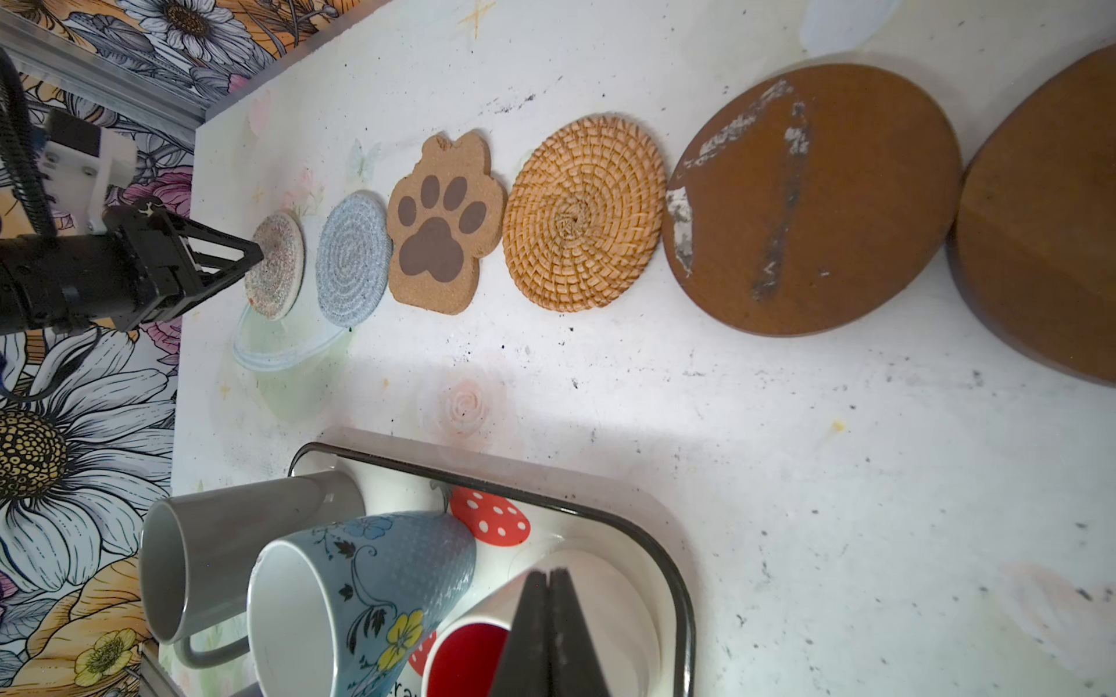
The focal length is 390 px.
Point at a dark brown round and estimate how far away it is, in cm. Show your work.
Location: (815, 184)
Edges: (744, 93), (879, 305)
Size in pixels = sqrt((879 - 744)^2 + (305 - 93)^2) = 251 px
Real size ≈ 10.7 cm
Depth = focal length * real size / size in pixels = 390 * 10.7 / 251 = 16.6 cm
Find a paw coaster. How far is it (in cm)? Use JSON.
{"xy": [447, 199], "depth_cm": 28.3}
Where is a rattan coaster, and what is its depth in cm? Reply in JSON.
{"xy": [583, 214], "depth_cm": 22.9}
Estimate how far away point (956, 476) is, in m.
0.149
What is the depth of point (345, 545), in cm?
18.9
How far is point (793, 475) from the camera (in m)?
0.175
